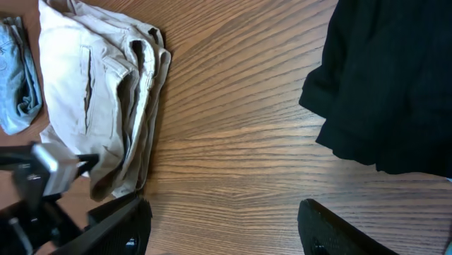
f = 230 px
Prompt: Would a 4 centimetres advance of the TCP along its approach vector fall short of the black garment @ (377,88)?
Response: yes

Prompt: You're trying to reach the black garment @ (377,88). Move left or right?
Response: right

